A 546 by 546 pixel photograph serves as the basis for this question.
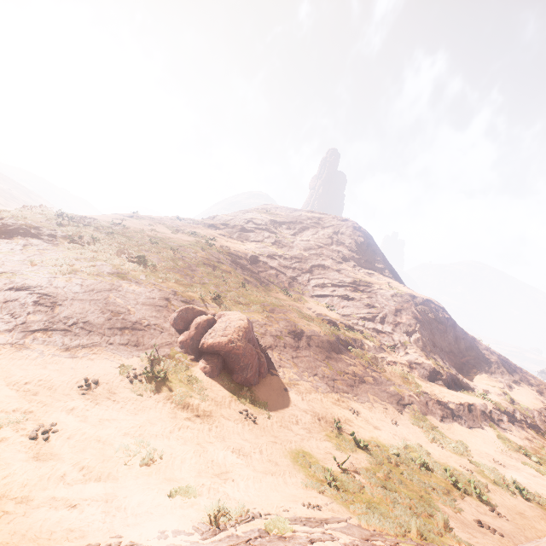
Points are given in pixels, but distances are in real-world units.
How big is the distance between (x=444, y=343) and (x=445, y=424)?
16888 mm

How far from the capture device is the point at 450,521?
8.45 metres

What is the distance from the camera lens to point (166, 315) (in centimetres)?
1498

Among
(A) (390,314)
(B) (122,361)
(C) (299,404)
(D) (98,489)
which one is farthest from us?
(A) (390,314)

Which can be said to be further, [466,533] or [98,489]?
[466,533]

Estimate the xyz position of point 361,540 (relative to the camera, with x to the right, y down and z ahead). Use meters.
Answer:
(1.76, 5.32, 5.43)

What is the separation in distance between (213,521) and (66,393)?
6.89 meters

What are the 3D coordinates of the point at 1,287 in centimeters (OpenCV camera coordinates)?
(-1213, 67, 1219)

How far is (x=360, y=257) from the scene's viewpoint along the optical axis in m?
43.9

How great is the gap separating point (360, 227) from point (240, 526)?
53440 mm

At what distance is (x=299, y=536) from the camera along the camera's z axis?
17.4ft

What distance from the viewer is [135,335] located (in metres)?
13.0

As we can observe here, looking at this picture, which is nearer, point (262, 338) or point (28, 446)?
point (28, 446)

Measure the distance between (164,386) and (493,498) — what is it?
46.6 feet

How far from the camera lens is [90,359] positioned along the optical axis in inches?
435

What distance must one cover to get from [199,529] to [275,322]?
1398 centimetres

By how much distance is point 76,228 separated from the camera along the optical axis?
1944cm

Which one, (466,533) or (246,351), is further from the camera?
(246,351)

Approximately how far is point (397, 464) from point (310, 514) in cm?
675

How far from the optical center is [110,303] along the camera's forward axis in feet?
45.2

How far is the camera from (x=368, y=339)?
24609mm

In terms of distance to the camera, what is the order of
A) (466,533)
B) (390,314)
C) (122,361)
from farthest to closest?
1. (390,314)
2. (122,361)
3. (466,533)

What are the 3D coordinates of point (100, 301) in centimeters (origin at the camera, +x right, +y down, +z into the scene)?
(-860, 142, 1359)
